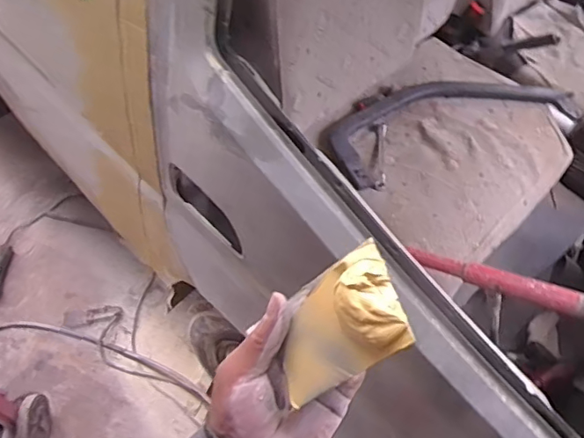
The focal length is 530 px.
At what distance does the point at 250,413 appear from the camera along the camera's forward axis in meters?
0.382

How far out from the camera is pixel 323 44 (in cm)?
103.0

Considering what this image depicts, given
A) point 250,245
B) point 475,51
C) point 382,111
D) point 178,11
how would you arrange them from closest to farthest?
1. point 178,11
2. point 250,245
3. point 382,111
4. point 475,51

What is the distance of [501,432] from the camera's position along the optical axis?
2.513 ft

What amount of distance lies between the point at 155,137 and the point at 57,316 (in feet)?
4.742

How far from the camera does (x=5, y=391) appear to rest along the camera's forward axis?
199.5 cm

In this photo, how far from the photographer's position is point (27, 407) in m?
1.873

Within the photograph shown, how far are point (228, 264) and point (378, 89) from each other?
579 millimetres

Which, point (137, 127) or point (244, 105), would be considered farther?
point (137, 127)

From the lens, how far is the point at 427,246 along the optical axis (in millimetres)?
1016

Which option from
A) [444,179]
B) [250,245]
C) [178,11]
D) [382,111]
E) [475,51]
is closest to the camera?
[178,11]

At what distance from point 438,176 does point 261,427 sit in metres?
0.889

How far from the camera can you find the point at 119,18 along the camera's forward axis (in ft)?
3.070

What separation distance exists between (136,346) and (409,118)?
144.0 centimetres

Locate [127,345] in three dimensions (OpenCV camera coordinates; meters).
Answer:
(-0.651, 0.499, 2.120)

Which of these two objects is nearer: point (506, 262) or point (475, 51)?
point (506, 262)

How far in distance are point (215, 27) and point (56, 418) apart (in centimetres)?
173.0

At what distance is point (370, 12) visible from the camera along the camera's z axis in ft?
3.624

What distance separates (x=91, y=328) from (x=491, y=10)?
72.29 inches

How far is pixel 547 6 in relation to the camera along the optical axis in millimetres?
1672

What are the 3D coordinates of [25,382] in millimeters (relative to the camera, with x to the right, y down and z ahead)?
(-1010, 618, 2044)

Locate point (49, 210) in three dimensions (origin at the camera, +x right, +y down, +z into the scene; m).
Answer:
(-1.167, -0.040, 2.599)

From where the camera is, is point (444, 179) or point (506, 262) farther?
point (506, 262)
